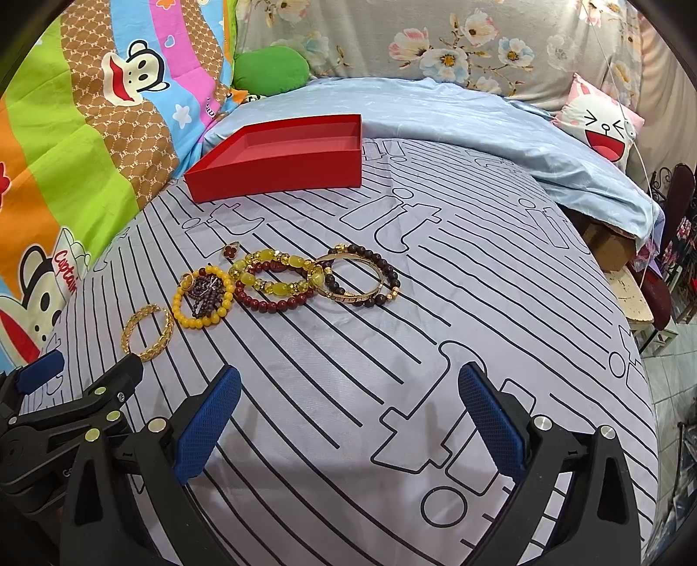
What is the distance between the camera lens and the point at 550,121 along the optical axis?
728mm

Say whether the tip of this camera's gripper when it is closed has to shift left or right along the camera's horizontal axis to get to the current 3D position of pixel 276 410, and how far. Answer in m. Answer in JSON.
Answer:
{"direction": "left", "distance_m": 0.045}

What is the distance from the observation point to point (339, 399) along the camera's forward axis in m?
0.151

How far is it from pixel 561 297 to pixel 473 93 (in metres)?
1.076

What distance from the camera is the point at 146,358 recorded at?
16.7cm

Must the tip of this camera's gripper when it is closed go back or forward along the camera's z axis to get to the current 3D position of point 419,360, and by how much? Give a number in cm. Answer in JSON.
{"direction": "forward", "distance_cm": 3.7}

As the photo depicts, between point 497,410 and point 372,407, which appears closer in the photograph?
point 497,410

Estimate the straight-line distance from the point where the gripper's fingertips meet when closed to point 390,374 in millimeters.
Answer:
42

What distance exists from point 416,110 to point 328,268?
54.6cm

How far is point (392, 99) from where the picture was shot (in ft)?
2.062

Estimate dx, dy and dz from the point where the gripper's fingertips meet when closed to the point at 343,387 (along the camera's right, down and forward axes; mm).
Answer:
(-5, 21, 28)

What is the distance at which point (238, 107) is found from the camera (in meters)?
0.695

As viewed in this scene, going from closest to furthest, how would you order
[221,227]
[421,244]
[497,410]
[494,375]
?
[497,410] < [494,375] < [421,244] < [221,227]

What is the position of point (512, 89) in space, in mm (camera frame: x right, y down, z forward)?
(747, -938, 797)

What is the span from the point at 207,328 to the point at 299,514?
15.0 cm

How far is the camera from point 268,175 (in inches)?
11.83

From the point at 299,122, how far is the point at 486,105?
29.26 inches

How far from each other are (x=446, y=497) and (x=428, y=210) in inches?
10.50

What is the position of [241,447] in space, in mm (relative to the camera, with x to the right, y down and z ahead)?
(-63, 90, 130)

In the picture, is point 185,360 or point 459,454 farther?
point 185,360

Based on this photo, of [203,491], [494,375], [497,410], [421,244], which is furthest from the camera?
[421,244]

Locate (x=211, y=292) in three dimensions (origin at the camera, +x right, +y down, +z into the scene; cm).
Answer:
(-11.3, 0.0, 20.1)

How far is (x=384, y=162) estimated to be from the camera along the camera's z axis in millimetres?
369

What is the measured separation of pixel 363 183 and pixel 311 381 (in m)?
0.254

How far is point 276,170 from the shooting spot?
0.295 m

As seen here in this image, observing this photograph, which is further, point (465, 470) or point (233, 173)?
point (233, 173)

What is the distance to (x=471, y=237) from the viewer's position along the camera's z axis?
0.244m
